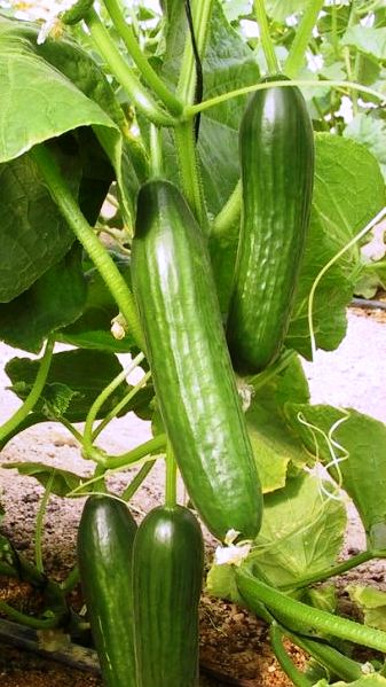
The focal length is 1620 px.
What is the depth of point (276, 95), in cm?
77.2
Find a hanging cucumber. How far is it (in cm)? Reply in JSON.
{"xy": [194, 362], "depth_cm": 74.7}
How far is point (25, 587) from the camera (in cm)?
115.5
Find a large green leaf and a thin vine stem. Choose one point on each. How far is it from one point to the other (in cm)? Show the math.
Large green leaf: at (330, 235), depth: about 99.8 cm
Thin vine stem: at (89, 240), depth: about 80.5 cm
Offset in the image plane: about 13.6 cm
Depth offset = 99.8 - 80.5 = 19.3 cm
Total distance = sqrt(offset in the image plane^2 + depth offset^2) = sqrt(13.6^2 + 19.3^2) = 23.6 cm
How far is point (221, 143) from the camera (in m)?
0.989
